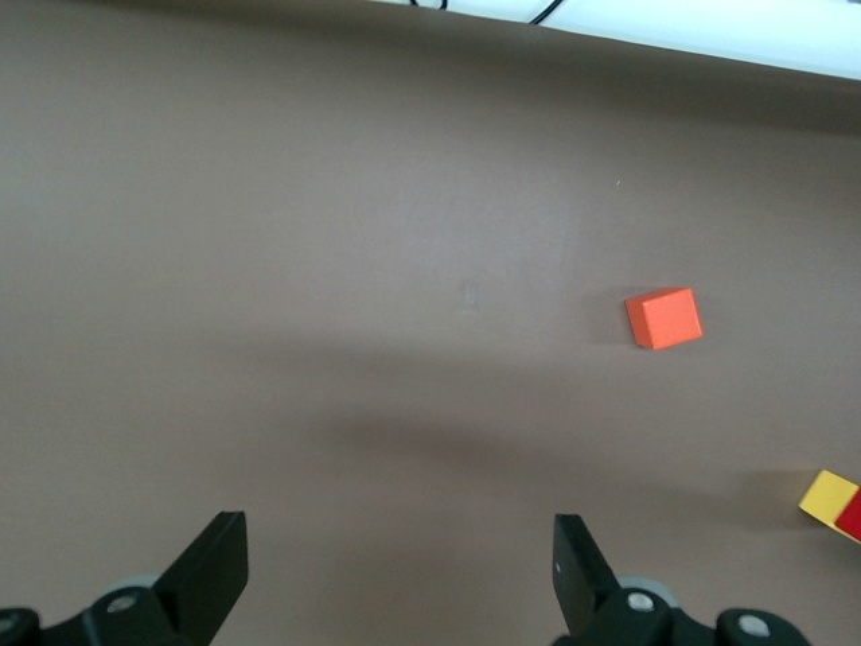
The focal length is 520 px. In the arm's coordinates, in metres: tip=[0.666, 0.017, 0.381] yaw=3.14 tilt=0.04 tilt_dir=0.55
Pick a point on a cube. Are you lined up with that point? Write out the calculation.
Cube: pixel (665, 319)
Spot straight below the gripper: (437, 347)
Offset right in the image: about 0.220 m
Offset up in the image: about 0.030 m
Image right, in the arm's axes = (cos(yaw), sin(yaw)) = (cos(3.14), sin(3.14)) = (-1.000, 0.002)
Image up, in the arm's axes = (-sin(yaw), cos(yaw)) = (-0.002, -1.000)
Move = offset right * image right + offset up * image up = 0.220 * (-1.000, 0.002) + 0.030 * (-0.002, -1.000) = (-0.220, -0.030) m
Target = tip + move = (0.666, 0.017) + (-0.220, -0.030) = (0.446, -0.013) m
Distance to move = sqrt((-0.220)^2 + (-0.030)^2) = 0.222 m
Lined up (within 0.02 m)? 0.222 >= 0.02, so no
